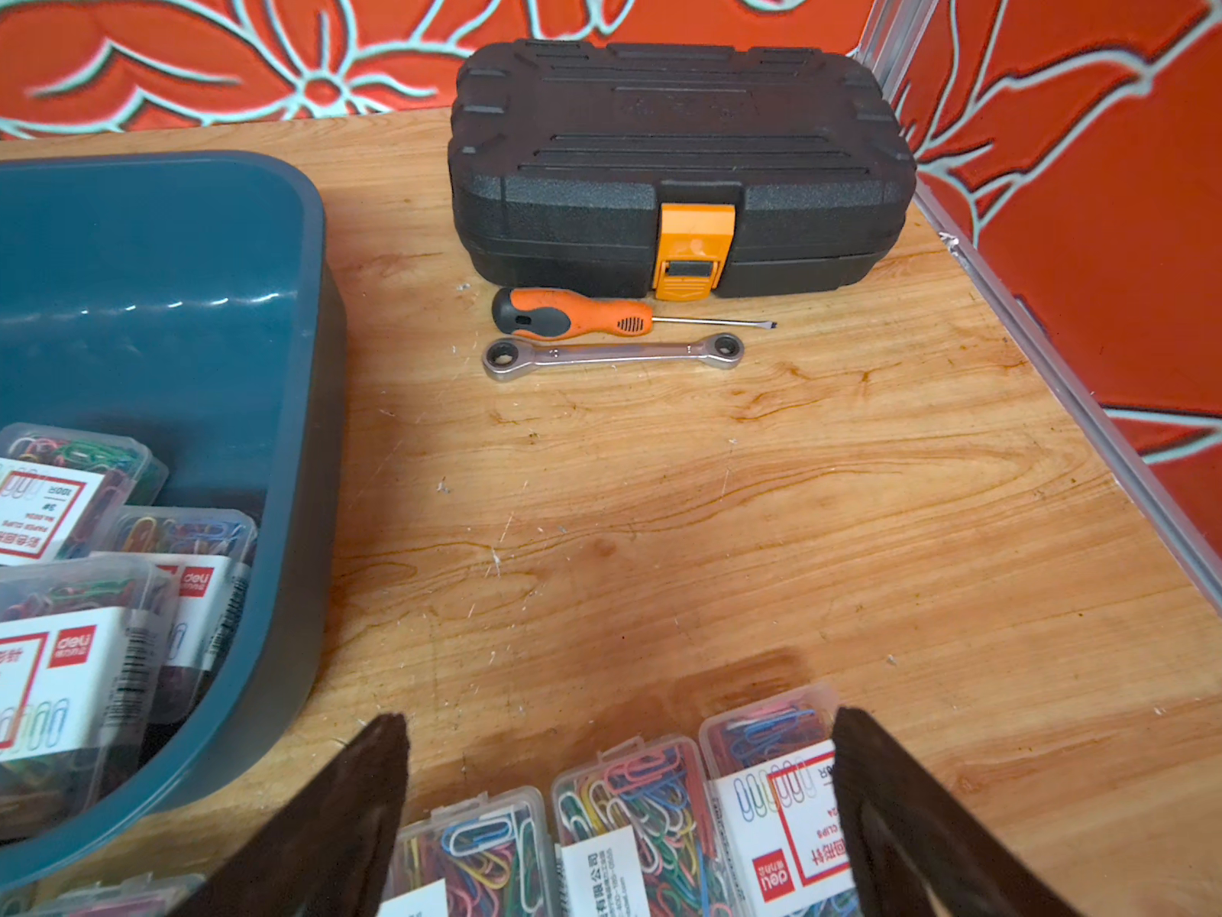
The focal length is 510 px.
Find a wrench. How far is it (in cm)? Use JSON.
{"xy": [612, 354], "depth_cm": 27.5}
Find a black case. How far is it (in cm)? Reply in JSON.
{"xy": [678, 159], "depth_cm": 25.4}
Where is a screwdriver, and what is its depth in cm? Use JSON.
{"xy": [579, 312], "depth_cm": 26.7}
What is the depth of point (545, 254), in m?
0.262
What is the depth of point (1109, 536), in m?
0.244
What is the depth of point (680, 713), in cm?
19.7
